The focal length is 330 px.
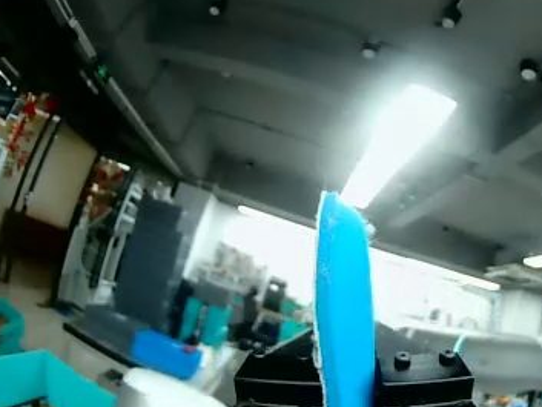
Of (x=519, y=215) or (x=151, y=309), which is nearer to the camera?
(x=151, y=309)

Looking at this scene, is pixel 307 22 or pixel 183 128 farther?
pixel 183 128

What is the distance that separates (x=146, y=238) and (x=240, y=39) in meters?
1.837

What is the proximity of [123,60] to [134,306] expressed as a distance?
2.316 meters

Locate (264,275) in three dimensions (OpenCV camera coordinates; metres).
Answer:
(-0.107, 1.018, 4.566)

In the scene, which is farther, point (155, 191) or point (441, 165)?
point (155, 191)

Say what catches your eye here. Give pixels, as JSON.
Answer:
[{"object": "insole", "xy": [344, 354]}]

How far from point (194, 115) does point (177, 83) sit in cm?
66.6

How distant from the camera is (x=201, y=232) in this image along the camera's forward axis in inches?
194.54

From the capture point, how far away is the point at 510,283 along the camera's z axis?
4.228 metres

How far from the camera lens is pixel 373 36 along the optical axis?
2.051 metres

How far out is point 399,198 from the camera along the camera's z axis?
12.757 ft

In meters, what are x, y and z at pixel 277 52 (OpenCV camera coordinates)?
(-0.002, -1.264, 2.554)

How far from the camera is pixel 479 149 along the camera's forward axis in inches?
88.07

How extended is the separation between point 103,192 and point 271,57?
3246 mm

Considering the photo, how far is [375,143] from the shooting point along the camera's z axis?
207.2 cm

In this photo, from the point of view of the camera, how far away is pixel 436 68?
2018 millimetres

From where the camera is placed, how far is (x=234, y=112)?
3.707m
